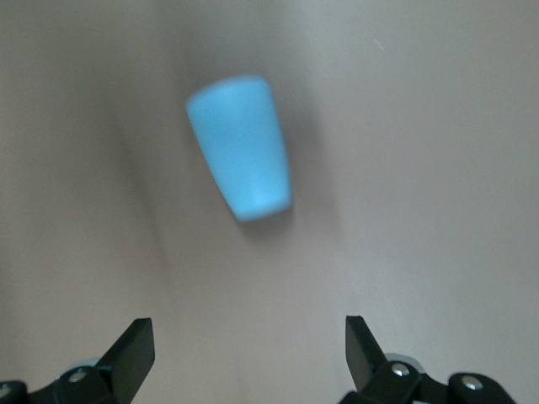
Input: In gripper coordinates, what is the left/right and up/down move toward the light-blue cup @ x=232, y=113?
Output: 1.8 centimeters to the left; 11.8 centimeters up
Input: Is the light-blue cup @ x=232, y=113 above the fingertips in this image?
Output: yes
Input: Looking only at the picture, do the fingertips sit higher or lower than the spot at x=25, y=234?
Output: lower
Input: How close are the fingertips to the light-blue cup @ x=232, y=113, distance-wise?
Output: 15.5 centimeters
